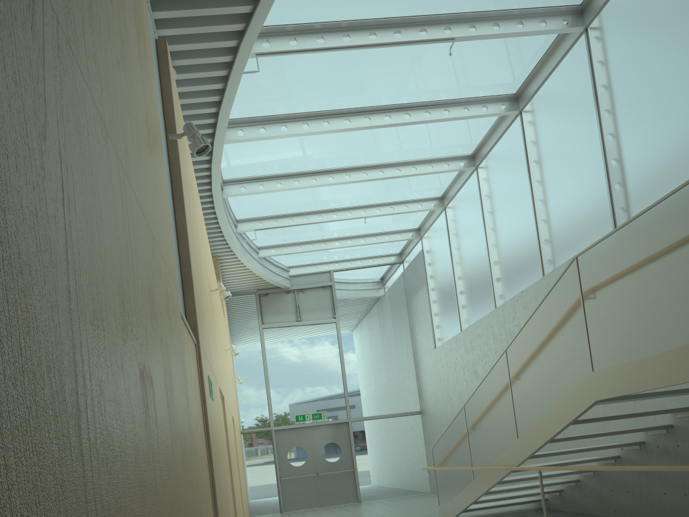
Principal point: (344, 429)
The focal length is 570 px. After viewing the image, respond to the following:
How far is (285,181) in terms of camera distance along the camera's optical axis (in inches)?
380

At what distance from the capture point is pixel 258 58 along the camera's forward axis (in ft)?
21.7

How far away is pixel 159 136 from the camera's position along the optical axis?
265 cm

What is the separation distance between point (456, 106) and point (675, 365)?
6247 mm

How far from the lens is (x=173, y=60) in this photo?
18.6 feet

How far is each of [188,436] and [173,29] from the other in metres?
4.77

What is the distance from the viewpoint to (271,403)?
14.5 metres

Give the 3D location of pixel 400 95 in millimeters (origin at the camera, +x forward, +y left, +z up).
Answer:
(7896, -776, 4618)

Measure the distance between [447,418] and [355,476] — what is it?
2.96 metres

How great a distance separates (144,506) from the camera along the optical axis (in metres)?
1.34

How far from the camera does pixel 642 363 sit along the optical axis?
4198 mm

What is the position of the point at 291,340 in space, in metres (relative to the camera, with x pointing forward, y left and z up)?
(14.66, 1.37, 2.29)

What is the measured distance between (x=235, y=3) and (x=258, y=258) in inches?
309

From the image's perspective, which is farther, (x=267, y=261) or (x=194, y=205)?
(x=267, y=261)

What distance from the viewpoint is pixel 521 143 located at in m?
8.61

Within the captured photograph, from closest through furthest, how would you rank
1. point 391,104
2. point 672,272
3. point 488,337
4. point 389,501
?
point 672,272
point 391,104
point 488,337
point 389,501

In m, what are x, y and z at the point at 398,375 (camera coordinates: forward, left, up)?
(15.03, -1.42, 1.41)

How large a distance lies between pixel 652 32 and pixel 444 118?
3.02 metres

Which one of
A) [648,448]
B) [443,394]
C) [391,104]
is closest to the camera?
[648,448]

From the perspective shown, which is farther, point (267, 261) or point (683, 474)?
point (267, 261)

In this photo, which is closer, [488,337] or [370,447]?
[488,337]

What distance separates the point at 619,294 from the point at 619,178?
304 cm

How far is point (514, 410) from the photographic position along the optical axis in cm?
634
